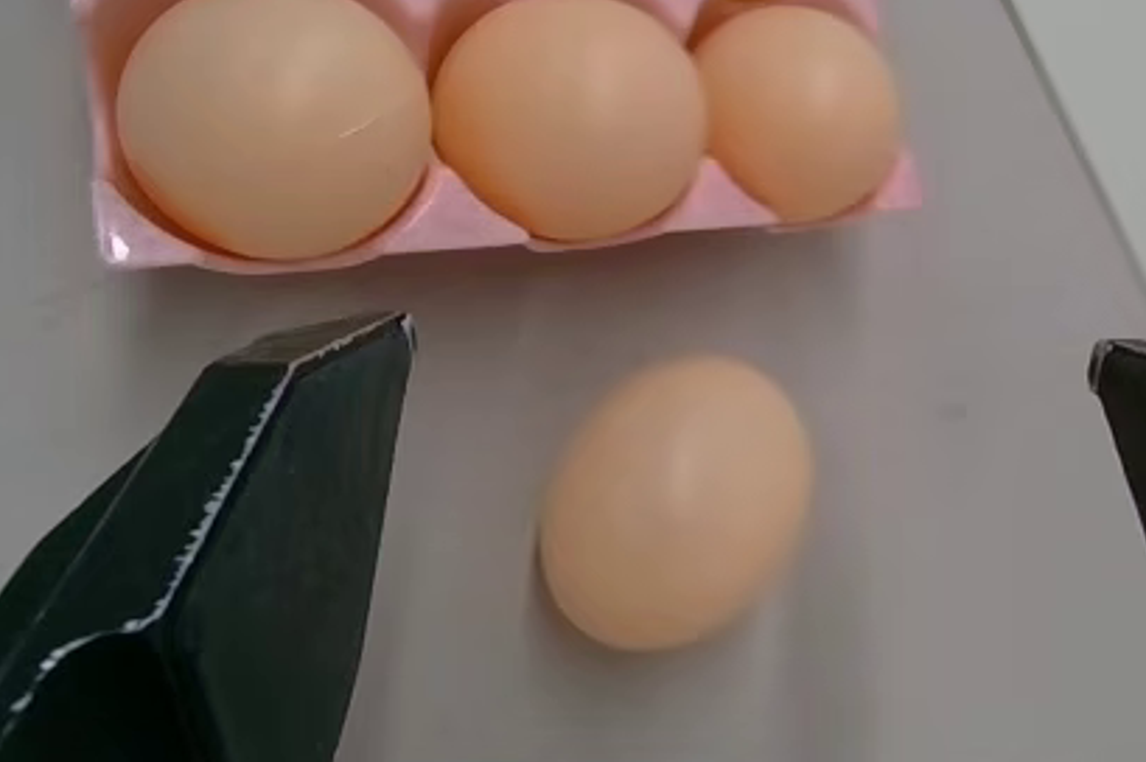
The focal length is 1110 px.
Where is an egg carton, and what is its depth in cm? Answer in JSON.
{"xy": [474, 222], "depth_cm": 16.3}
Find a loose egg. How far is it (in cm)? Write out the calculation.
Location: (679, 500)
Endpoints: (581, 429), (771, 582)
Size in pixels = √((771 − 581)² + (582 − 429)²) = 244 px
Real size ≈ 3.7 cm
Distance = focal length × real size ÷ size in pixels = 1110 × 3.7 ÷ 244 = 16.8 cm
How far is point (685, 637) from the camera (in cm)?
16.0
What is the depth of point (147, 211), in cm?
14.6
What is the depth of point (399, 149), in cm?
15.6
